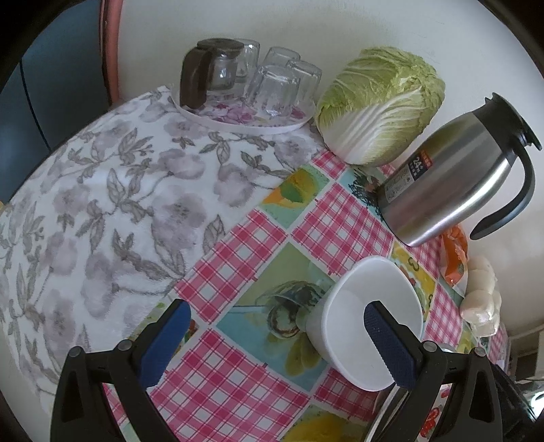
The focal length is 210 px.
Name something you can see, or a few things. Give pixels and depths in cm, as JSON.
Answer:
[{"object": "white rounded-square ceramic bowl", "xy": [348, 326], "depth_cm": 19.9}, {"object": "grey-flowered white cloth", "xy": [102, 211], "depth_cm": 17.2}, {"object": "floral tray", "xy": [248, 122], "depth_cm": 28.3}]

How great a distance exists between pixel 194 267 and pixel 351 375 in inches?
6.43

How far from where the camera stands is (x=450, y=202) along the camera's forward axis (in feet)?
0.640

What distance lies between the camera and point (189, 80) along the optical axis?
8.19 inches

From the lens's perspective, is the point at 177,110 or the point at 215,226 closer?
the point at 215,226

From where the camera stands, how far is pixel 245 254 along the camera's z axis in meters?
0.203

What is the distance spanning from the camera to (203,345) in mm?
157

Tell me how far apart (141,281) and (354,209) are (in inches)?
10.71

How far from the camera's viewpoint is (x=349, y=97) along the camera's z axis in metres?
0.206

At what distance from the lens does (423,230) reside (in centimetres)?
24.8

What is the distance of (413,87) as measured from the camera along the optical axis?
14.7cm

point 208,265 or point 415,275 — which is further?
point 415,275

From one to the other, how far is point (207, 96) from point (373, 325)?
364 millimetres

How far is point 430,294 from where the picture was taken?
253 millimetres

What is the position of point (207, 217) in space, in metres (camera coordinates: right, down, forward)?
(-0.070, -0.022, 0.208)

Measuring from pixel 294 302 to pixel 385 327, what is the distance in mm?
122

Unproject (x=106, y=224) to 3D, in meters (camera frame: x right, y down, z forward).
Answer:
(-0.182, -0.016, 0.169)

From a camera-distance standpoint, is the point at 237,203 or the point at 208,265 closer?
the point at 208,265
